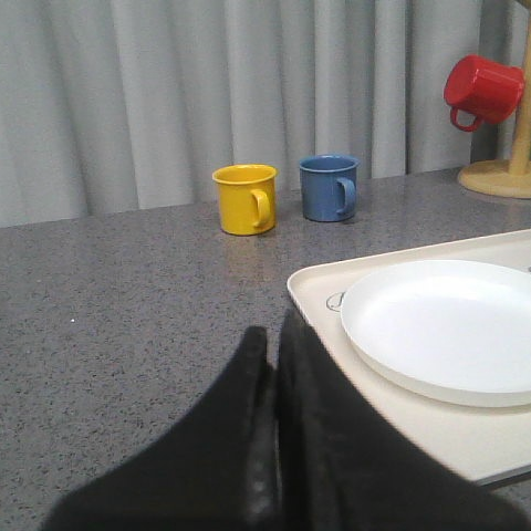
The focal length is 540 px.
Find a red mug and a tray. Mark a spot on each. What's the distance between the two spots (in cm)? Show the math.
Red mug: pixel (480, 92), depth ≈ 67.3 cm
Tray: pixel (460, 444), depth ≈ 31.7 cm
Difference in the image plane ≈ 33.2 cm
Depth difference = 67.3 - 31.7 = 35.6 cm
Straight-line distance = √(difference in the image plane² + depth difference²) = √(33.2² + 35.6²) = 48.7 cm
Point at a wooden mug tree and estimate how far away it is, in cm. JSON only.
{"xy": [521, 144], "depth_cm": 74.4}
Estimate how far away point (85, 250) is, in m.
0.626
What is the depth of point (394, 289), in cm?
48.1
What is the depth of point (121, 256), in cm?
60.3
